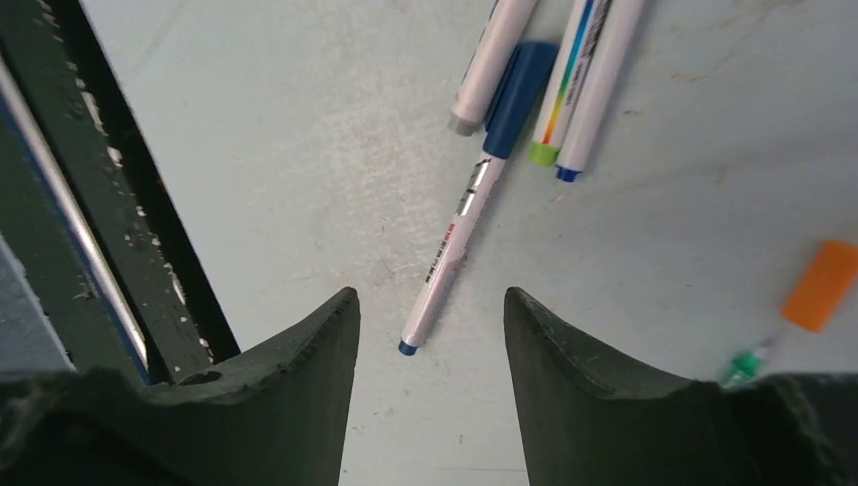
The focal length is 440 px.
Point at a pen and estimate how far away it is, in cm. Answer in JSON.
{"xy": [522, 81], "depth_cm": 15.0}
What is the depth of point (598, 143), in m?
0.157
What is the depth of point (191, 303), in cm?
24.6
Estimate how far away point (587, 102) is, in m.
0.146
